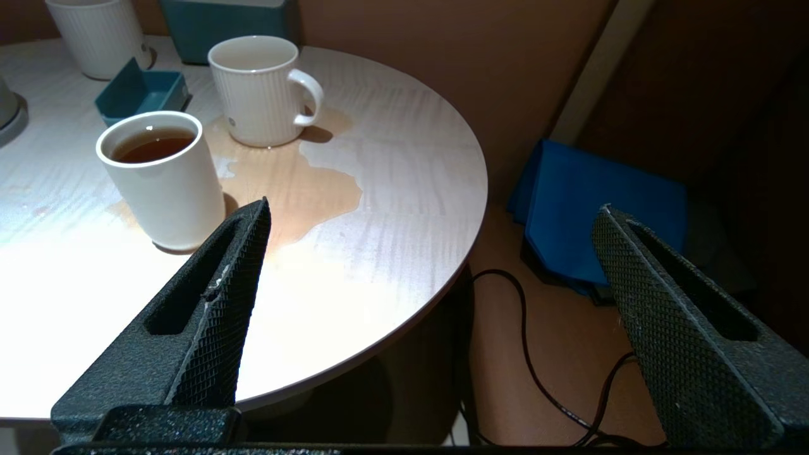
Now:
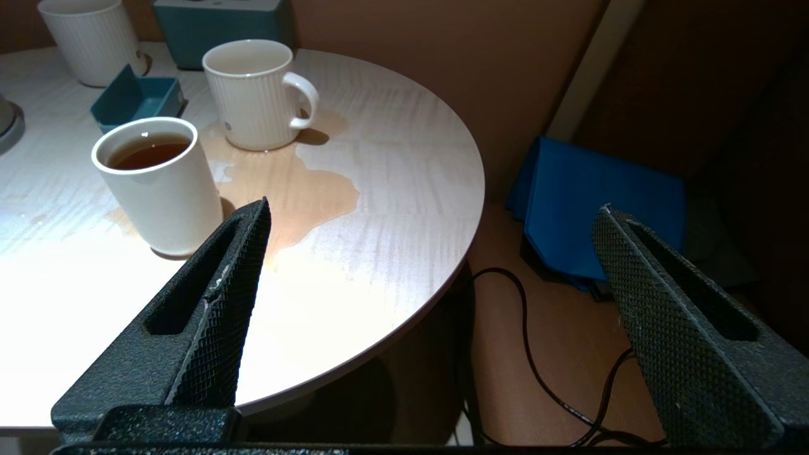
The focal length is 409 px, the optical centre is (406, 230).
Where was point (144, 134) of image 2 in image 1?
[149, 127]
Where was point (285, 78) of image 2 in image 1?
[291, 75]
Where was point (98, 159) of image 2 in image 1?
[103, 152]
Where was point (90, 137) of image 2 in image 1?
[94, 129]
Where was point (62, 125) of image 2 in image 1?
[65, 117]
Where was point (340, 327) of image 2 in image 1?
[340, 325]
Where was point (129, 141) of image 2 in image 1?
[134, 134]
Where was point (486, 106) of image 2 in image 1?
[490, 107]
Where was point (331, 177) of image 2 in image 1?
[334, 175]
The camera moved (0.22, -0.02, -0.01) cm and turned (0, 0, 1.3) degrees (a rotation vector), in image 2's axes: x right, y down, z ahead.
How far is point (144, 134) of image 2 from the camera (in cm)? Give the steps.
In image 1: (149, 127)
Lens distortion: small
Without the rotation = (149, 127) rotated by (0, 0, -1.3) degrees = (147, 133)
Parallax in x = 147 − 144 = 3 px, too small to triangulate
Estimated depth ≈ 32.4 cm
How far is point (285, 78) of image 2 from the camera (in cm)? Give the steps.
In image 1: (291, 75)
Lens distortion: small
Without the rotation = (291, 75) rotated by (0, 0, -1.3) degrees = (288, 78)
Parallax in x = 288 − 285 = 3 px, too small to triangulate
Estimated depth ≈ 42.4 cm
